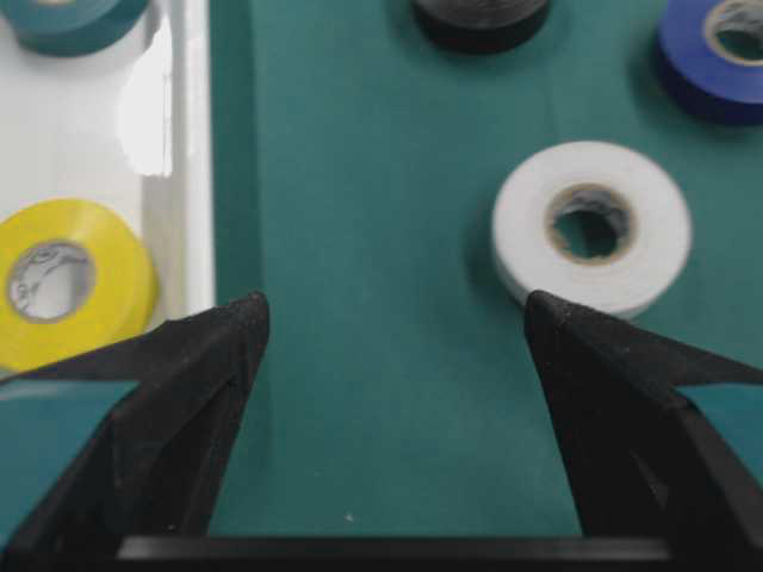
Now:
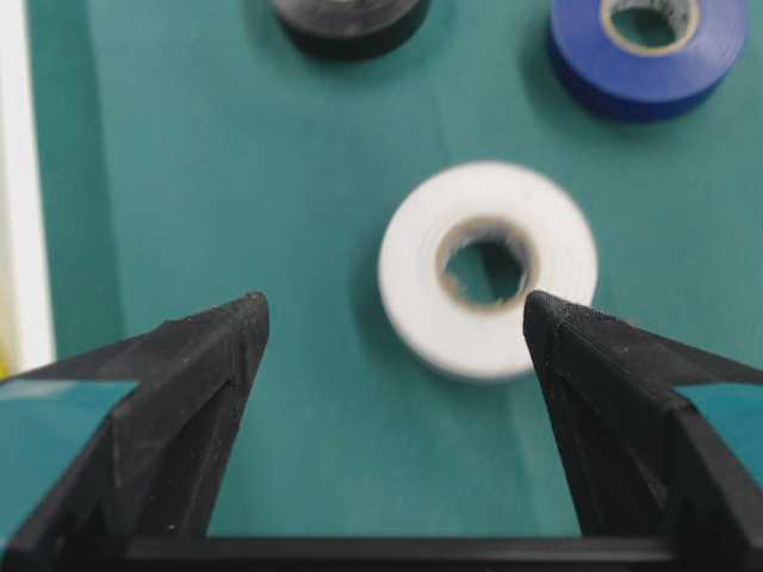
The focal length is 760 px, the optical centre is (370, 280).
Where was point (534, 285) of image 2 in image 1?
[632, 246]
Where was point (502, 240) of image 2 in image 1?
[604, 207]
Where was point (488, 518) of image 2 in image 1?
hidden
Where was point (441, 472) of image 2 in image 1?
[533, 405]
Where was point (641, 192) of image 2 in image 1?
[731, 184]
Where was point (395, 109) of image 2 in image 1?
[512, 96]
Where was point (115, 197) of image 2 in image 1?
[260, 148]
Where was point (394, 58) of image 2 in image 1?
[514, 56]
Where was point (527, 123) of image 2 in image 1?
[630, 118]
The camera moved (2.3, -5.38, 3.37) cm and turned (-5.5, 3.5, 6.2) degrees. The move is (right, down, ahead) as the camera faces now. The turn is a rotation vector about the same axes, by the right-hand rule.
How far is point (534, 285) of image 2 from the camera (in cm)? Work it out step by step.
Same point in image 1: (632, 246)
Lens distortion: small
Corrected for the turn = (632, 246) rotated by (5.5, -3.5, -6.2) degrees = (575, 148)
Shift in y = 148 - 285 = -137 px
Pixels from centre = 148 - 280 = -132 px
Depth = (focal length * move down - pixels from centre * move ahead) / shift = (760 * (-5.38) - (-132) * 3.37) / (-137) = (-4088.8 - (-444.84)) / (-137) = -3643.96 / (-137) = 26.6 cm
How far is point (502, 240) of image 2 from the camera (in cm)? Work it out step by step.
Same point in image 1: (604, 207)
Lens distortion: small
Corrected for the turn = (604, 207) rotated by (5.5, -3.5, -6.2) degrees = (544, 112)
Shift in y = 112 - 240 = -128 px
Pixels from centre = 112 - 280 = -168 px
Depth = (focal length * move down - pixels from centre * move ahead) / shift = (760 * (-5.38) - (-168) * 3.37) / (-128) = (-4088.8 - (-566.16)) / (-128) = -3522.64 / (-128) = 27.5 cm
